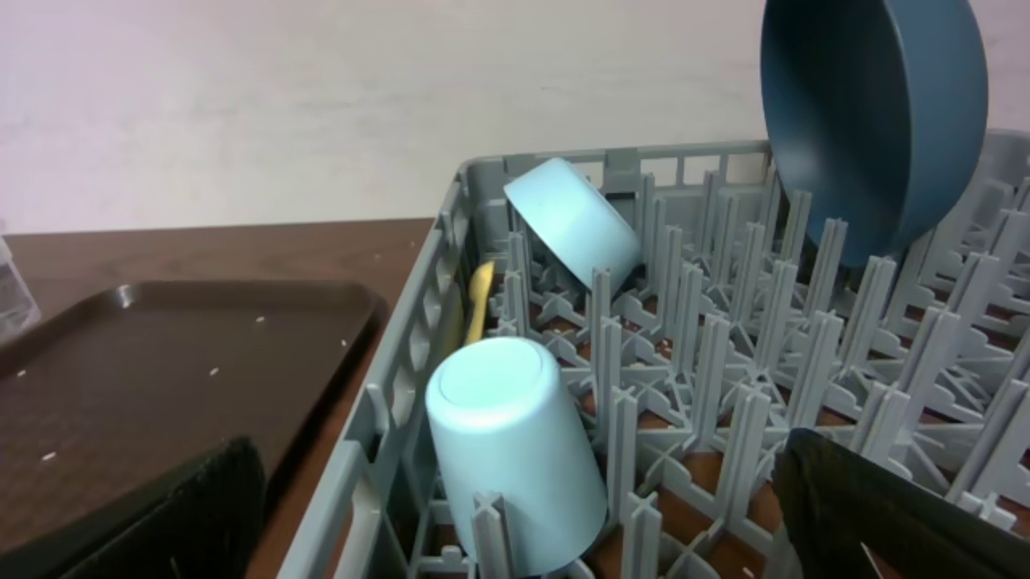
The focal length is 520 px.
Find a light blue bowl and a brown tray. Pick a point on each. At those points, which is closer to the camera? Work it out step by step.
Light blue bowl: pixel (573, 219), depth ≈ 34.9 cm
Brown tray: pixel (173, 367), depth ≈ 40.8 cm
Compare the depths: 34.9 < 40.8
Closer to the camera: light blue bowl
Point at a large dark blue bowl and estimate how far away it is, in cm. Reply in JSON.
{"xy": [874, 63], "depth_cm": 33.2}
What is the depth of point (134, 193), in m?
0.657
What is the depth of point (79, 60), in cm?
58.1
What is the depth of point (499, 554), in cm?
18.2
